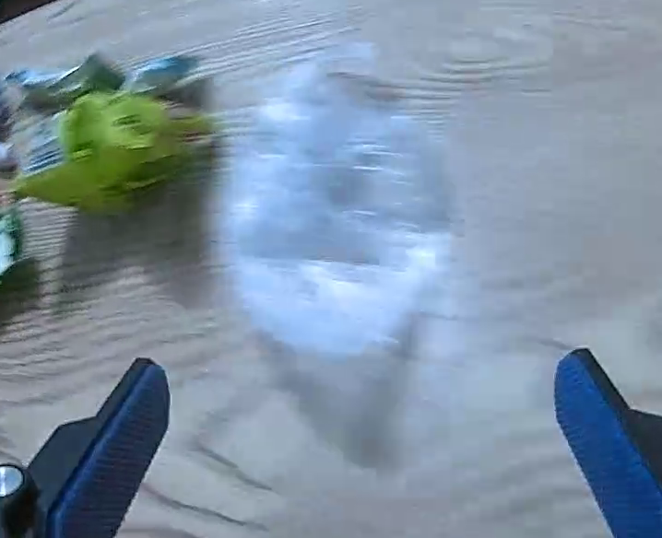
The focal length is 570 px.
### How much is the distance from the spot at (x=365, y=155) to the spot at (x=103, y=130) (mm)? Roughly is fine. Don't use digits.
One hundred twelve millimetres.

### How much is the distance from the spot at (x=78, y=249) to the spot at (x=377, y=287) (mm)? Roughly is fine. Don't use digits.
One hundred forty-five millimetres.

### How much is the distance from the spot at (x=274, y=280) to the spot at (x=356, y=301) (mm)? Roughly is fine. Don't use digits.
Thirty-four millimetres.

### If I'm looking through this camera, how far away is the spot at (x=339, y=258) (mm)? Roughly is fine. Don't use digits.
Two hundred eighteen millimetres.

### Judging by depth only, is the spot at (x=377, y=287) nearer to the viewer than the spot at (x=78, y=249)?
Yes.

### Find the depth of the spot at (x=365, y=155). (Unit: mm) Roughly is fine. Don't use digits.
Two hundred forty-three millimetres.

